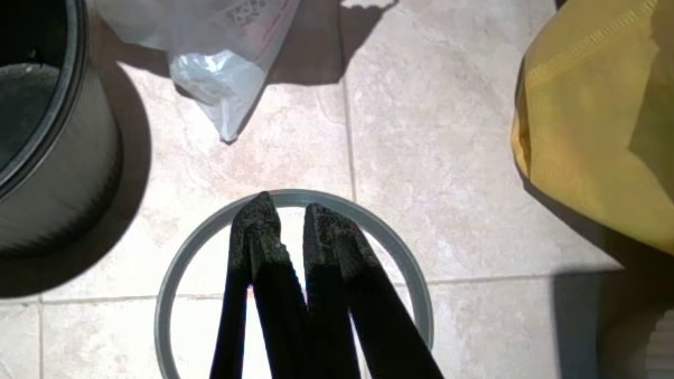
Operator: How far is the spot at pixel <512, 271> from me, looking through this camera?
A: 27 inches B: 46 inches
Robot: A
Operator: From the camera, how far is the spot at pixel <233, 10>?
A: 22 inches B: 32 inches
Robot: A
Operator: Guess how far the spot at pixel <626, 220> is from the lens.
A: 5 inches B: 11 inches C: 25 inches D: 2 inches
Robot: C
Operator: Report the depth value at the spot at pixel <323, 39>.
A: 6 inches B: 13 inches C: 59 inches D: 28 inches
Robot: D
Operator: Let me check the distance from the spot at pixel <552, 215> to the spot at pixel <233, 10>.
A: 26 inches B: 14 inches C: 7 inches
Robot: B
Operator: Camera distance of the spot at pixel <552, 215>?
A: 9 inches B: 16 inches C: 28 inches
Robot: C
